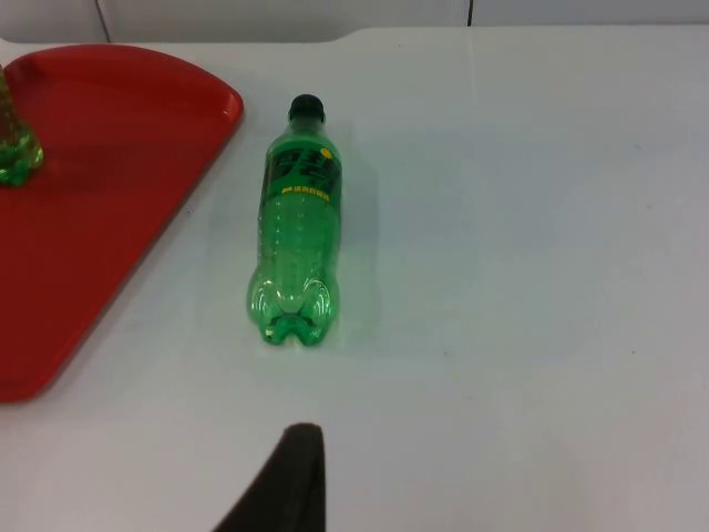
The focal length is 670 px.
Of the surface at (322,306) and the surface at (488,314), the surface at (322,306) is higher.
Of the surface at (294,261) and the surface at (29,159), the surface at (294,261) is higher.
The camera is 387 mm above the table.
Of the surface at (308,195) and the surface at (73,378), the surface at (73,378) is lower.
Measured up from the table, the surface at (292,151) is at 59 mm.
